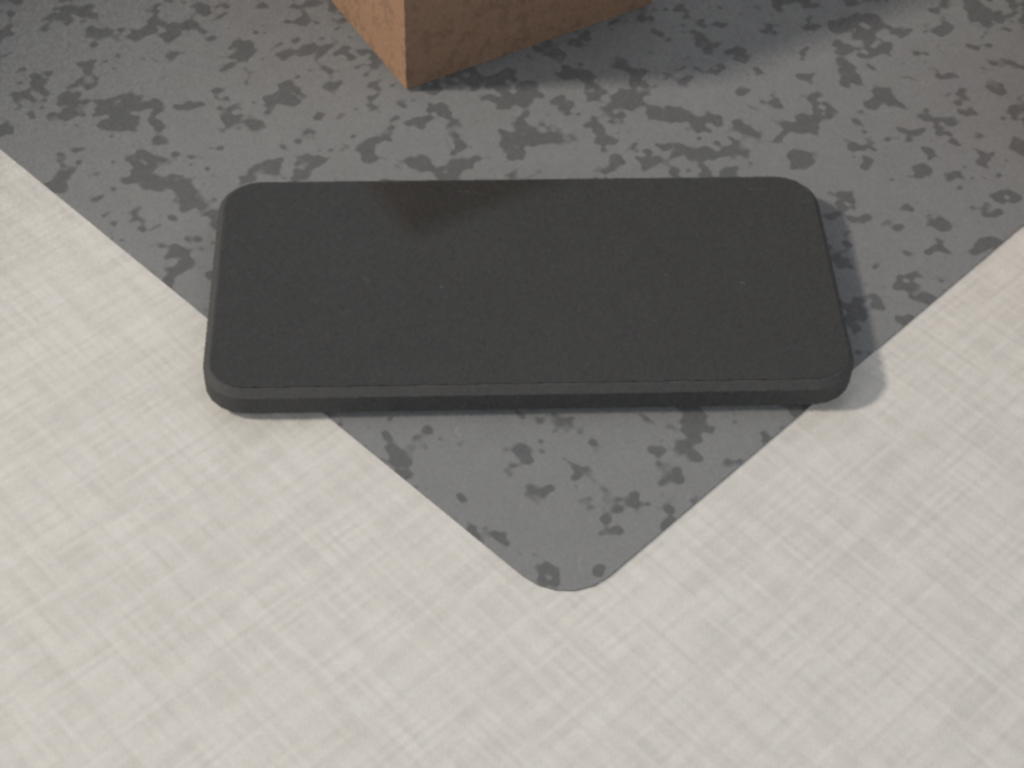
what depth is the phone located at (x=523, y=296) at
420 mm

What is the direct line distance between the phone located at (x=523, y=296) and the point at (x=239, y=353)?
68 mm

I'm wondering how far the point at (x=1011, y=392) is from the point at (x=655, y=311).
85 mm

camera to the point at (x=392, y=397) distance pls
401 mm

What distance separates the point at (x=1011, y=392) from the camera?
415 mm

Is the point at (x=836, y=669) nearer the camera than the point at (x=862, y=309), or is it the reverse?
The point at (x=836, y=669)

